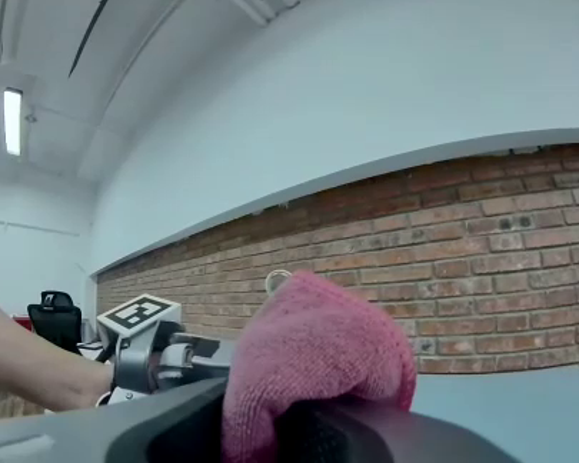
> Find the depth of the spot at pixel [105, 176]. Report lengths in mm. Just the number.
3025
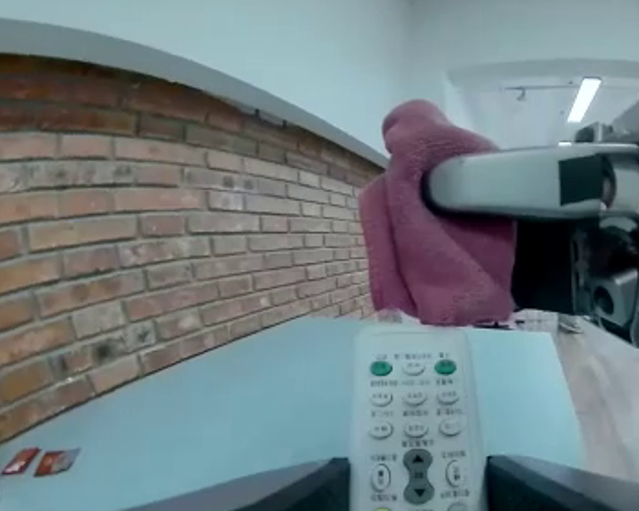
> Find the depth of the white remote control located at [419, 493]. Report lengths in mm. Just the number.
62
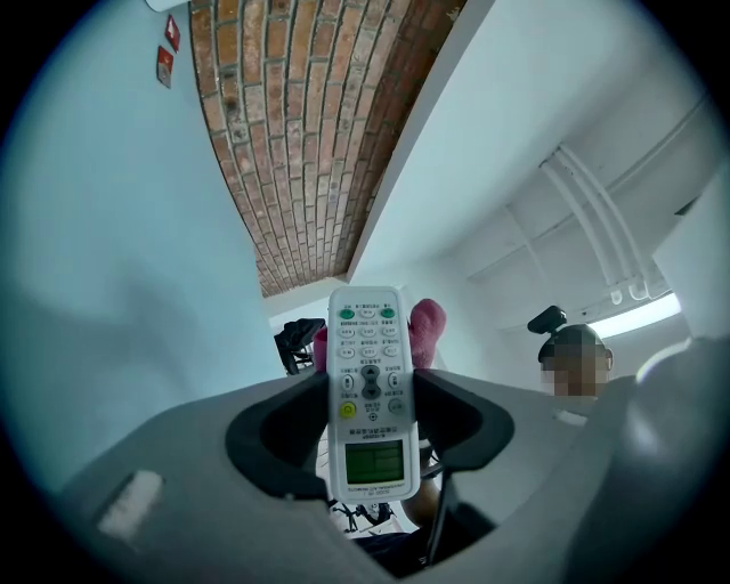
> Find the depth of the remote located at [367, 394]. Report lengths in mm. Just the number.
82
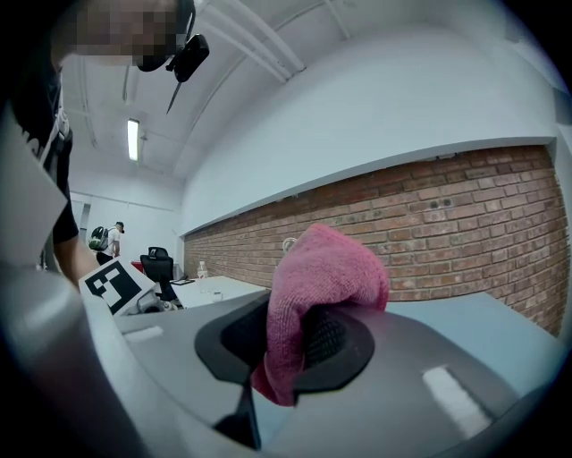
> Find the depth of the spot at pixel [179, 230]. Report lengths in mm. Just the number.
3094
